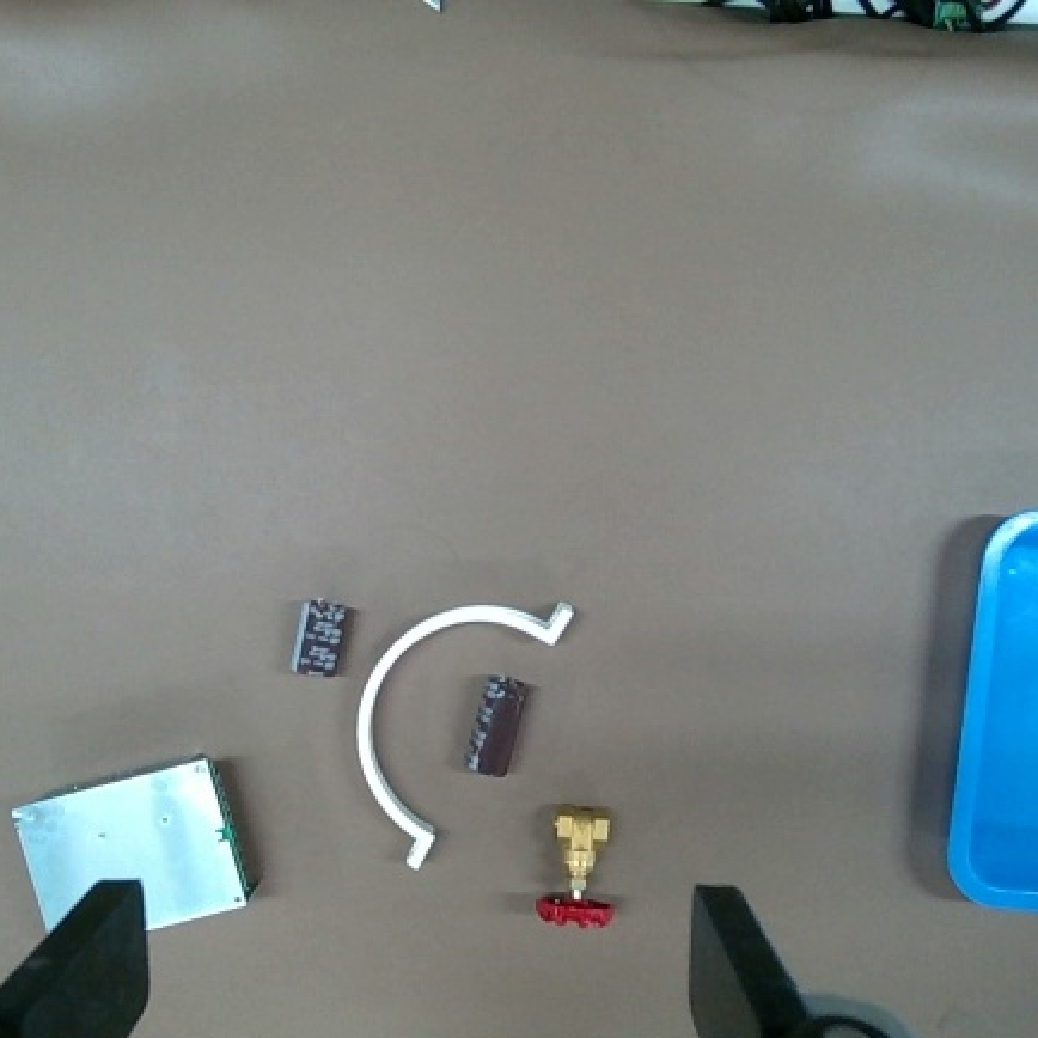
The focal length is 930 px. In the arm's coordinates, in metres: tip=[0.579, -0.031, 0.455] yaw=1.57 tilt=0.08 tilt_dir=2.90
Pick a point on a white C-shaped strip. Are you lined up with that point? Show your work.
White C-shaped strip: pixel (493, 615)
Spot straight below the gripper: (449, 673)
Gap right in the image ≈ 0.030 m
Gap up in the image ≈ 0.039 m
Image right, in the arm's axes = (cos(yaw), sin(yaw)) = (cos(1.57), sin(1.57)) = (0.001, 1.000)
Image up, in the arm's axes = (-sin(yaw), cos(yaw)) = (-1.000, 0.001)
Move = gap right × image right + gap up × image up = 0.030 × (0.001, 1.000) + 0.039 × (-1.000, 0.001) = (-0.039, 0.030) m
Goal = tip + move = (0.579, -0.031) + (-0.039, 0.030) = (0.540, -0.001) m
Length of the move = √((-0.039)² + 0.030²) = 0.049 m
Lined up (within 0.02 m)? 0.049 ≥ 0.02, so no
